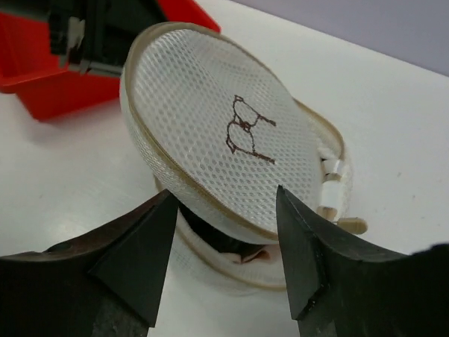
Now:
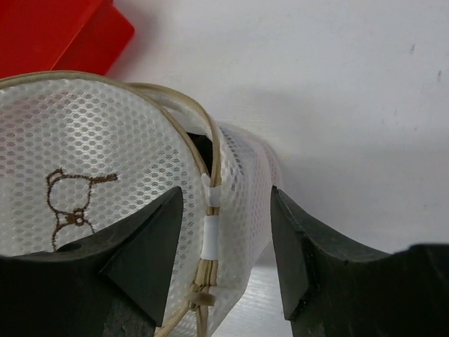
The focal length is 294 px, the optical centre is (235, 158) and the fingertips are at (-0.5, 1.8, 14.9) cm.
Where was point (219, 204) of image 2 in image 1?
[341, 175]
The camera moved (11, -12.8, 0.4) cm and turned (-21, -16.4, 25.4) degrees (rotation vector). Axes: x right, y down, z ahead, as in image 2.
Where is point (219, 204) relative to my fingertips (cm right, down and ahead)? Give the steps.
Same point in image 1: (341, 175)
Lens distortion: small
Without the rotation = (341, 175) rotated by (21, 16.4, -25.4) degrees = (432, -23)
Parallax in y = -23 - 204 = -227 px
Pixels from centre = -23 - 158 = -181 px
Depth = (focal length * move down - pixels from centre * move ahead) / parallax = (294 * (-12.8) - (-181) * 0.4) / (-227) = (-3763.2 - (-72.4)) / (-227) = -3690.8 / (-227) = 16.3 cm
Right of the camera = (x - centre x) * depth / focal length = (219 - 235) * 16.3 / 294 = -0.9 cm
Down from the camera = (y - centre y) * depth / focal length = (204 - 158) * 16.3 / 294 = 2.6 cm
Offset = (right, down, depth) - fingertips = (-0.9, 2.6, 16.3) - (-0.5, 1.8, 14.9) = (-0.4, 0.8, 1.4) cm
Would the fingertips close on that exact spot? maybe
